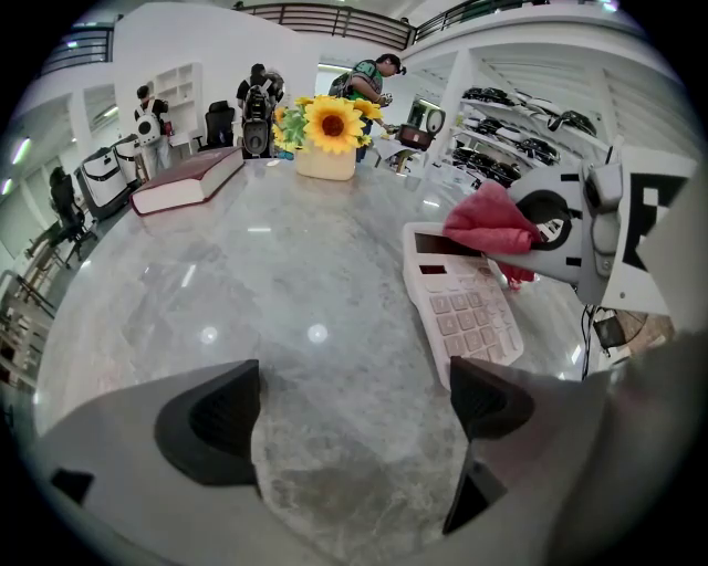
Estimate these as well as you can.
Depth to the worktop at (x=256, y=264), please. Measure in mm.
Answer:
It's roughly 140 millimeters from the lens.
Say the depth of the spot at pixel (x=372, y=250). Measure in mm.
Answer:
Looks like 184 millimeters.
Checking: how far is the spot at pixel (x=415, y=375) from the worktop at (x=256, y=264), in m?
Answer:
I get 0.162 meters.
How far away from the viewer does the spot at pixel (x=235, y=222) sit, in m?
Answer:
0.171 meters or so.
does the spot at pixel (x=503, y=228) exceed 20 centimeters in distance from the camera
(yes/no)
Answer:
no
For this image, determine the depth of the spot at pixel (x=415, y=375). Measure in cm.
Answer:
About 10.8 centimeters from the camera.
